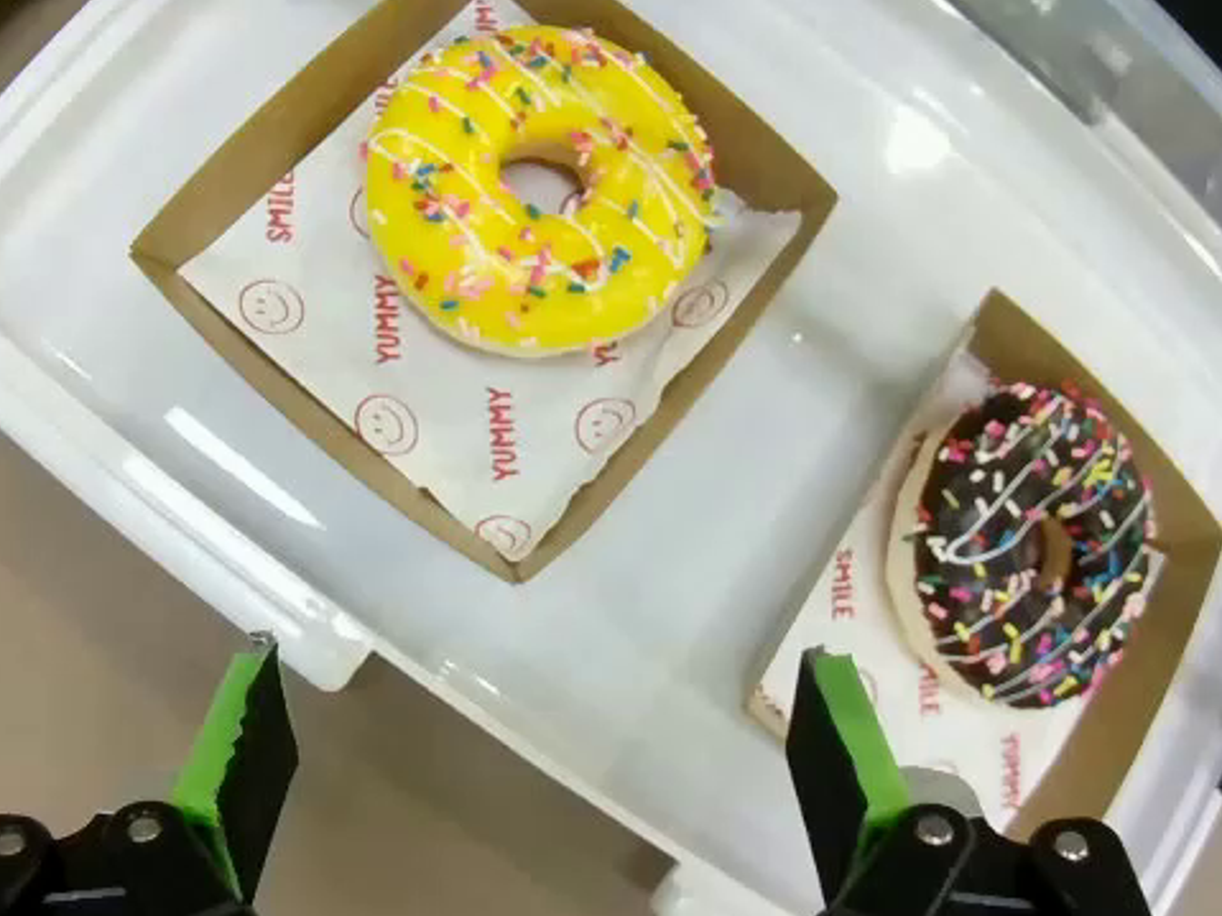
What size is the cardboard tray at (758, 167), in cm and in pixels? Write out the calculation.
True span ≈ 13.5 cm
Edges: (299, 71), (685, 409)
Span in the image = √((685 - 299)² + (409 - 71)²) = 513 px
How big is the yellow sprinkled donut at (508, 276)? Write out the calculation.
True span ≈ 8.9 cm
Edges: (369, 207), (709, 173)
Span in the image = √((709 - 369)² + (207 - 173)²) = 342 px
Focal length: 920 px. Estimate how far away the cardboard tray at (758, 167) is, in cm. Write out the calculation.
Distance = focal length × true span / span in the image = 920 × 13.5 / 513 = 24.2 cm
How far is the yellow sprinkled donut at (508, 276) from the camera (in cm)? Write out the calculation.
Distance = focal length × true span / span in the image = 920 × 8.9 / 342 = 23.9 cm
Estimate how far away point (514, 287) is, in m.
0.224
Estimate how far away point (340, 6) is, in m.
0.264
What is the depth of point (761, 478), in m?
0.255
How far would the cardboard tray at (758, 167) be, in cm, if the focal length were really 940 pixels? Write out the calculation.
Distance = focal length × true span / span in the image = 940 × 13.5 / 513 = 24.7 cm
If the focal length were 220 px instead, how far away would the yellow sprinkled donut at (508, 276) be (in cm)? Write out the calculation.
Distance = focal length × true span / span in the image = 220 × 8.9 / 342 = 5.7 cm
